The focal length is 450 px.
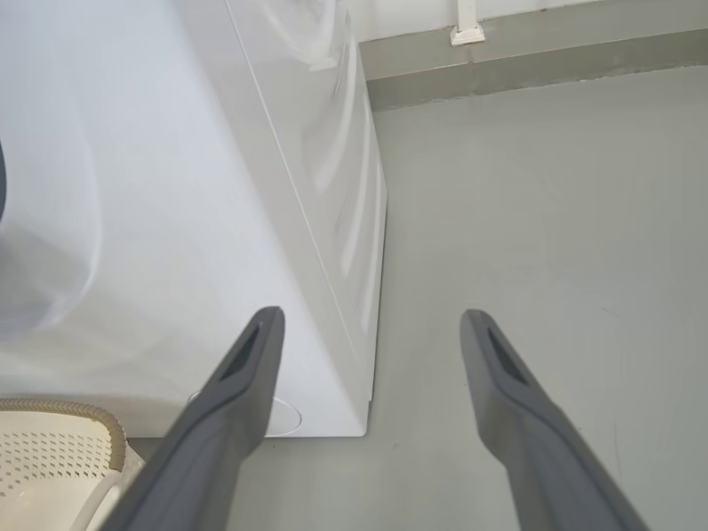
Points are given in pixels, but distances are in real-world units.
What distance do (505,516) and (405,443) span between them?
107 mm

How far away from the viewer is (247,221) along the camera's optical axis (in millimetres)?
241

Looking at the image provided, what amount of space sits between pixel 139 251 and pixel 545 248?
1.573 feet

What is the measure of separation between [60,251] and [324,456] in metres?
0.304

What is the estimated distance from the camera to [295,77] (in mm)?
293

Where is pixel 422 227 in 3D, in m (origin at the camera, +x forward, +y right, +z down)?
(0.646, 0.104, -0.057)

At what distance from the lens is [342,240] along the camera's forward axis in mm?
400

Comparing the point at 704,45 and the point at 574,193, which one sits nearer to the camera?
the point at 574,193

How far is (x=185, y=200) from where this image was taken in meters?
0.234

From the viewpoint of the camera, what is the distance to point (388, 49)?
926 millimetres

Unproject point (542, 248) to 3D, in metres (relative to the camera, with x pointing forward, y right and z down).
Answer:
(0.565, 0.245, -0.023)

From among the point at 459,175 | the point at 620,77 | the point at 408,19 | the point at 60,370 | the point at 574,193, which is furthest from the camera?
the point at 408,19

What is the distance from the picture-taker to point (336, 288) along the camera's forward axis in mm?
368

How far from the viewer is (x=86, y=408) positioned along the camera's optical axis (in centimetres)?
39.4

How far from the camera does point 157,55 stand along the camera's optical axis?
0.178m

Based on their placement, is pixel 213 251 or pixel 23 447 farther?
pixel 23 447

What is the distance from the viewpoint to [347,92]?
1.509ft

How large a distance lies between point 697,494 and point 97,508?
461 mm

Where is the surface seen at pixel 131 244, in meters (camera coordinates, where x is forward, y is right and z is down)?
(0.264, -0.131, -0.013)

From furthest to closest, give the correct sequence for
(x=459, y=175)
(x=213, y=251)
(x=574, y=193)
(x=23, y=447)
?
1. (x=459, y=175)
2. (x=574, y=193)
3. (x=23, y=447)
4. (x=213, y=251)

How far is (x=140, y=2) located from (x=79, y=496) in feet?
1.715

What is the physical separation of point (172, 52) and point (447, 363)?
40.9cm

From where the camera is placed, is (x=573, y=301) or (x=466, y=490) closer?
(x=466, y=490)
